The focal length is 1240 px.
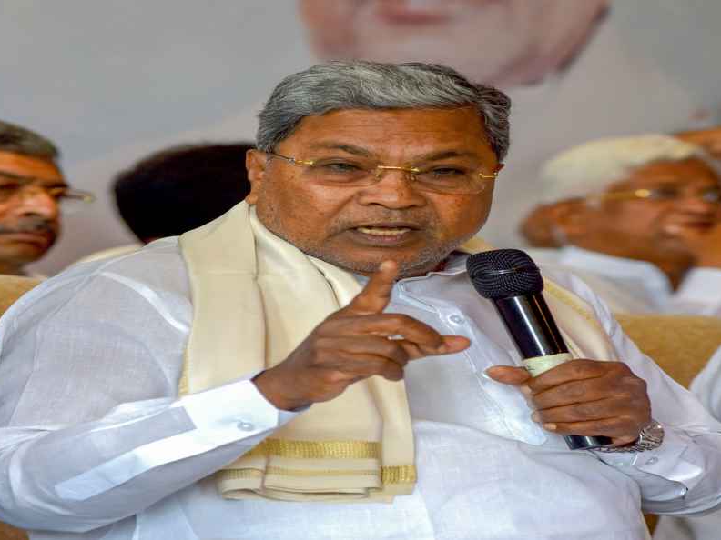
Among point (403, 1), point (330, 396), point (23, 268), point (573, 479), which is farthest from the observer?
point (403, 1)

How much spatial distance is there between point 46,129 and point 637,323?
244cm

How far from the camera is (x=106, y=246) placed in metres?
4.86

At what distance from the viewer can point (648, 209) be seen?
5.71m

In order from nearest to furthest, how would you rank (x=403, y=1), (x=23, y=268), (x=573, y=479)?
(x=573, y=479), (x=23, y=268), (x=403, y=1)

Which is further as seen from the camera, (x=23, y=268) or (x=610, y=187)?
(x=610, y=187)

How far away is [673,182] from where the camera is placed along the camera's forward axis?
19.0 feet

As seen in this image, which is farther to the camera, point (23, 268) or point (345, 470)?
point (23, 268)

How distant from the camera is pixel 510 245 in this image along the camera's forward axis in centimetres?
552

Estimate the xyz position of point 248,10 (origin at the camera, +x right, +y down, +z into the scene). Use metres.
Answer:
(-0.47, -1.09, 5.21)

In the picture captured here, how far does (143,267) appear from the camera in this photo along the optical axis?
255 cm

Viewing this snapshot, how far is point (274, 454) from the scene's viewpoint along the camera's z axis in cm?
227

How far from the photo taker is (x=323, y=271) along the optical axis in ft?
8.75

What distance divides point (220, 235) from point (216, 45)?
259 cm

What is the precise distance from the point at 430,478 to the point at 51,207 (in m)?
2.78

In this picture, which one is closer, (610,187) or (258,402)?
(258,402)

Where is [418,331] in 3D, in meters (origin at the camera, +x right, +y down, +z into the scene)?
(0.09, 0.09, 1.90)

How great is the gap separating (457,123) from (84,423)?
1.11m

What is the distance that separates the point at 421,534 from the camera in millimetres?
2318

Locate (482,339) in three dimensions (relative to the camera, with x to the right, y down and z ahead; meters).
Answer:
(0.27, 0.15, 2.70)

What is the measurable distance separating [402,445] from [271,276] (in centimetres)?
49

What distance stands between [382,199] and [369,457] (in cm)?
59

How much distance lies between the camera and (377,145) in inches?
104
